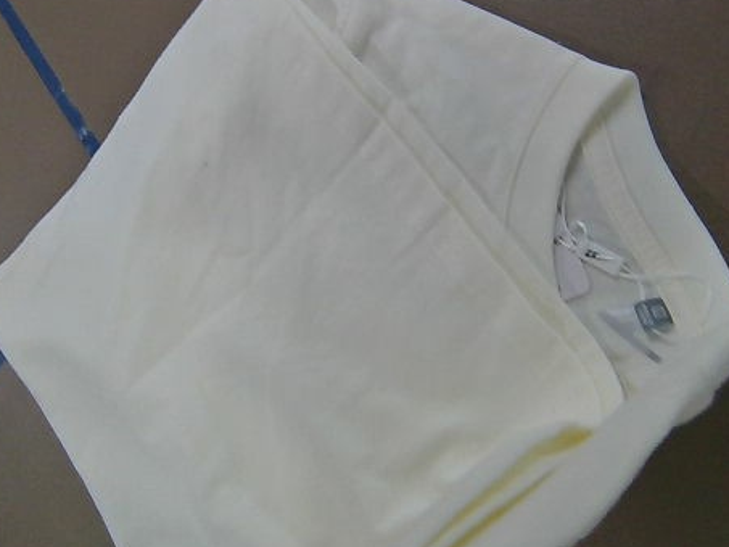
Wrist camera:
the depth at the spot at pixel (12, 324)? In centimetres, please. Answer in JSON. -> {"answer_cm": 47.9}
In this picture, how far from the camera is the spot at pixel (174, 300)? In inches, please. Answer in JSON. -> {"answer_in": 15.9}
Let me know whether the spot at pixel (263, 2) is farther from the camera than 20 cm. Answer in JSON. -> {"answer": true}
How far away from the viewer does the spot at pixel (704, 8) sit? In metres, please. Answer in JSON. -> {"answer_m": 0.286}
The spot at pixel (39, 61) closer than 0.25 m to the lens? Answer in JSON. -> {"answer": false}
